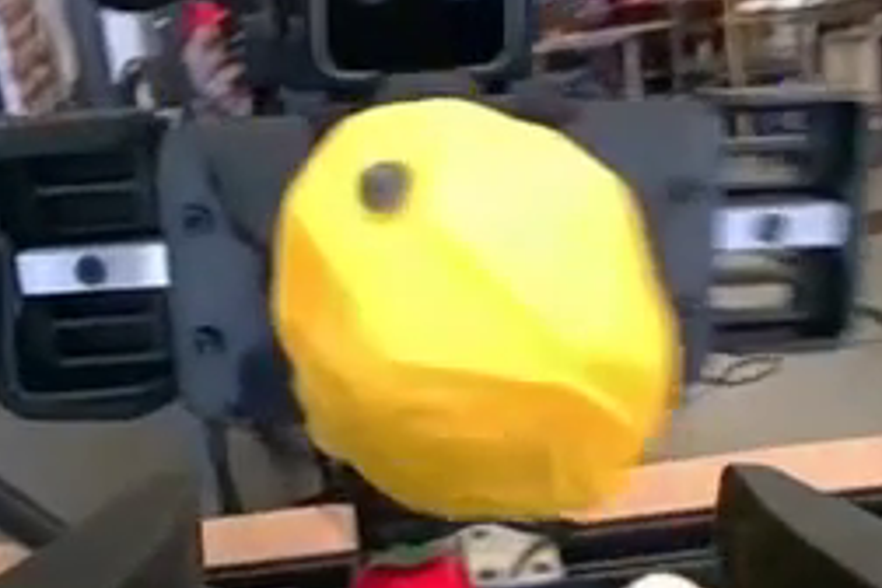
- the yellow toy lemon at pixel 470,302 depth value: 5.3 in
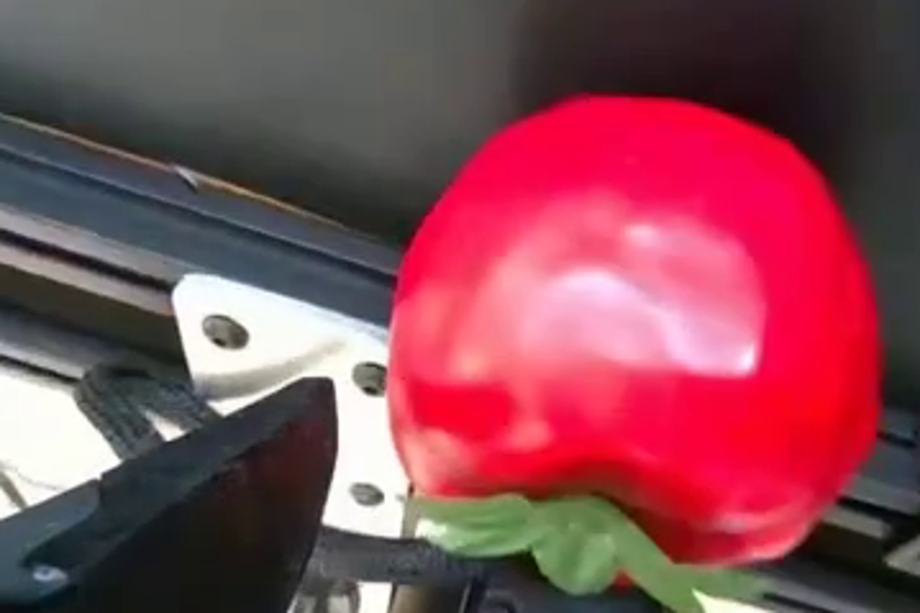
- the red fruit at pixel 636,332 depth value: 3.7 in
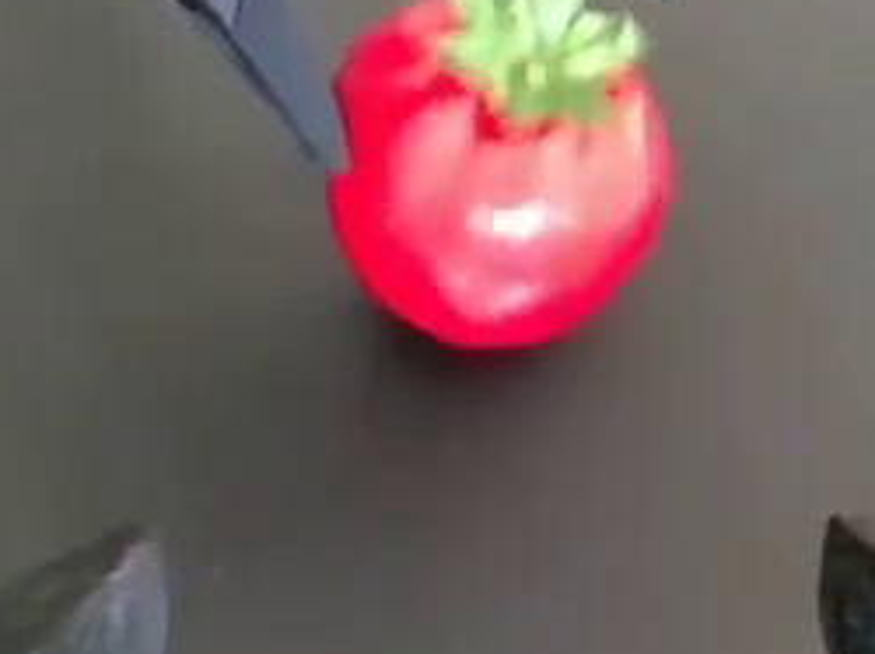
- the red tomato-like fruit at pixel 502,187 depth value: 8.3 in
